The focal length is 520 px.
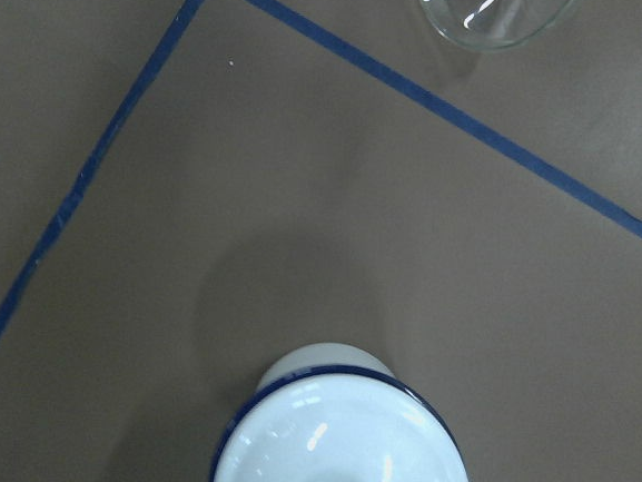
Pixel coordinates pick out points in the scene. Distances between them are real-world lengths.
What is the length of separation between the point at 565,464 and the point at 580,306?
0.096 m

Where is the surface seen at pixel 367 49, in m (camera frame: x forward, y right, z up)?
(0.320, 0.029, 0.119)

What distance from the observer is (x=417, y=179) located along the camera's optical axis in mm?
318

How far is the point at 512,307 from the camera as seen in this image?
317mm

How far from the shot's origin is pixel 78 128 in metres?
0.314

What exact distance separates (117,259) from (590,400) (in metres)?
0.300

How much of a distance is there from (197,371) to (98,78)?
0.189 m

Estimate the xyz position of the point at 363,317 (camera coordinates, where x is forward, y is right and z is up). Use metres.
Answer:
(0.315, 0.026, -0.047)

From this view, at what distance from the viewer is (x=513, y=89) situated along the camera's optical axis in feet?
1.053

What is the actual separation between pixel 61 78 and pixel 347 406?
0.853ft

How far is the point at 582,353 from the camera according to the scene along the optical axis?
31.8 centimetres

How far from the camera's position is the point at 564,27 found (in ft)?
1.060

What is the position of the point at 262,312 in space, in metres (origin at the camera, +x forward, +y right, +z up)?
(0.314, -0.036, -0.043)

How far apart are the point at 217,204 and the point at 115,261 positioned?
2.78 inches

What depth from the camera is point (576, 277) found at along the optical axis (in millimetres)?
319

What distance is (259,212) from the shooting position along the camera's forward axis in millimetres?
315

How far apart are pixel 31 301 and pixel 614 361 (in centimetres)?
35.6

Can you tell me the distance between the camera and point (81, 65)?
12.43 inches
